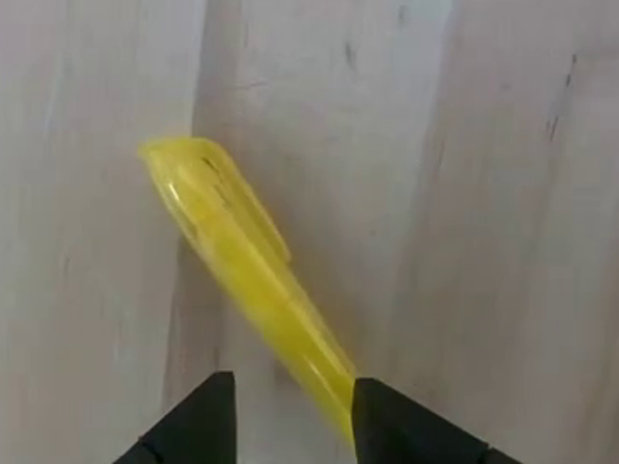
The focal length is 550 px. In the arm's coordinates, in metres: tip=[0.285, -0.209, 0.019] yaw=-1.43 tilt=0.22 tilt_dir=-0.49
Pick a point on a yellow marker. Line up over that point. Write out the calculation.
Yellow marker: at (247, 274)
Going straight down, the gripper lands at: (296, 389)
Gap right in the image ≈ -0.011 m
Gap up in the image ≈ 0.025 m
Image right, in the arm's axes = (cos(yaw), sin(yaw)) = (cos(-1.43), sin(-1.43)) = (0.140, -0.990)
Image up, in the arm's axes = (-sin(yaw), cos(yaw)) = (0.990, 0.140)
Move = gap right · image right + gap up · image up = -0.011 · (0.140, -0.990) + 0.025 · (0.990, 0.140) = (0.023, 0.014) m
Target = tip + move = (0.285, -0.209) + (0.023, 0.014) = (0.308, -0.195) m
Length of the move = √(0.023² + 0.014²) = 0.027 m
Already lined up (within 0.02 m)? 0.027 ≥ 0.02, so no
